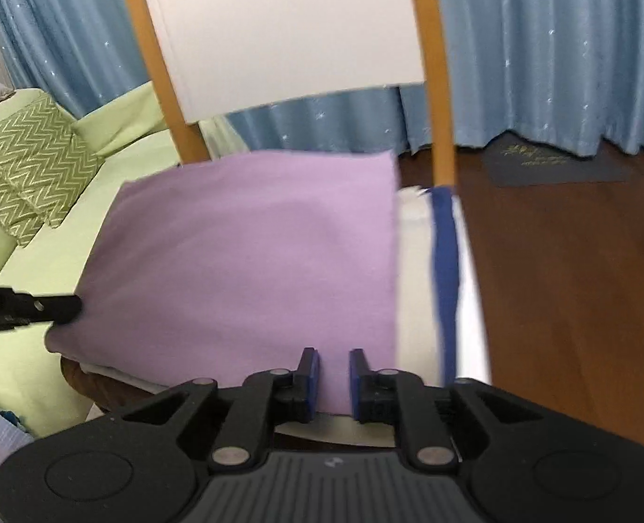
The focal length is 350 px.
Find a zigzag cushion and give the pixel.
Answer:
(28, 167)

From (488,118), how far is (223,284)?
4.128ft

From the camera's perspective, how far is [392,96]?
1118 millimetres

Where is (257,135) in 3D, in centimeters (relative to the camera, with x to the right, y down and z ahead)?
(-23.4, -45.4, 119.8)

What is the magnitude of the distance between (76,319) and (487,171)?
4.225ft

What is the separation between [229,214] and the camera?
235mm

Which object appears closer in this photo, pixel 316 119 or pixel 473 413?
pixel 473 413

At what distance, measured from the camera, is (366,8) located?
0.359 m

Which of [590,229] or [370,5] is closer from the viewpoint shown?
[370,5]

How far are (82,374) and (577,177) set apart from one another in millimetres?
1458

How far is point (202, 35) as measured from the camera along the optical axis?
1.302ft

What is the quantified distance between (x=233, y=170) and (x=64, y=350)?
200 mm

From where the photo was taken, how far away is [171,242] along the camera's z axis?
22.1cm

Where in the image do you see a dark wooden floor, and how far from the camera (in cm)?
[576, 275], 84.0 cm

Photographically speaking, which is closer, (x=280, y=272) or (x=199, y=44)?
(x=280, y=272)

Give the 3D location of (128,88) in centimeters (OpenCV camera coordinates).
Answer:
(-76.5, -68.5, 110.4)

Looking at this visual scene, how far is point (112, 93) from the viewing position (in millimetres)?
1104

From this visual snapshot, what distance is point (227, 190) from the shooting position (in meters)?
0.255

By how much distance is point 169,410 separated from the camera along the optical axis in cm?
7.6
